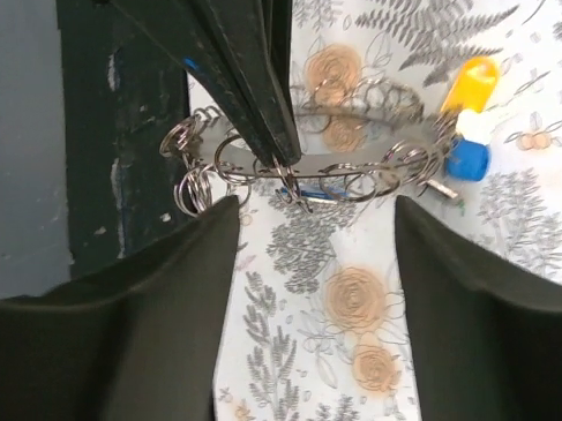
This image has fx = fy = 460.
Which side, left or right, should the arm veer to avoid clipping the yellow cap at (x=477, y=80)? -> left
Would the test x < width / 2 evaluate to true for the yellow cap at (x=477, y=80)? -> no
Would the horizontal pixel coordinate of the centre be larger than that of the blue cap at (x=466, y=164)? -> no
